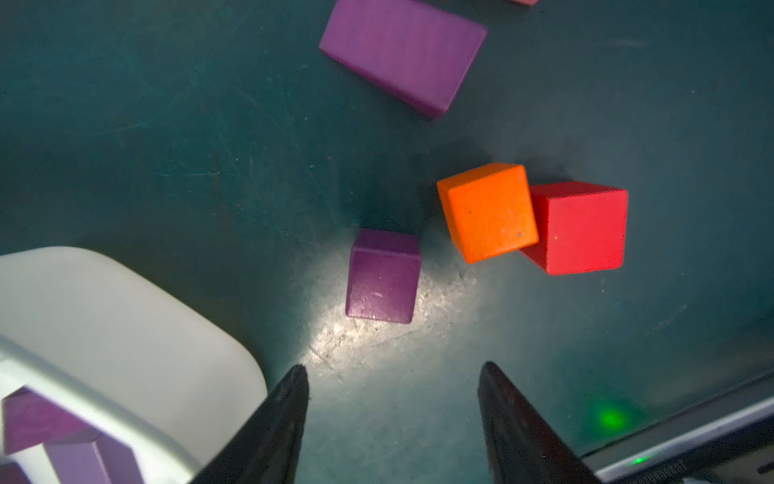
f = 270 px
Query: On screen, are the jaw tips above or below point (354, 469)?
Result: In the shot, the jaw tips are above point (354, 469).
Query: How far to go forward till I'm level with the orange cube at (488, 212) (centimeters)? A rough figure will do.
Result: 3 cm more.
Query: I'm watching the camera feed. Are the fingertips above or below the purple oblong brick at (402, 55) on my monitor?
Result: The fingertips appear below the purple oblong brick at (402, 55) in the picture.
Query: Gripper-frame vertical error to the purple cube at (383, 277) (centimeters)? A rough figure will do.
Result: Shift 2 cm up.
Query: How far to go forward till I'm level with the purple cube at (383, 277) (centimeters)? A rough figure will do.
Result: 3 cm more.
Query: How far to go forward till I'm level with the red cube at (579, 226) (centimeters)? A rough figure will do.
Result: 3 cm more.
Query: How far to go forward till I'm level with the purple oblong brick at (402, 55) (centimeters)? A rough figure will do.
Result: 6 cm more.
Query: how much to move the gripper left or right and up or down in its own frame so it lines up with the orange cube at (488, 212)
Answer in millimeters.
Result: You'd move 38 mm right and 47 mm up.
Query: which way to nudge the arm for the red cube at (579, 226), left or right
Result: Hmm, right.
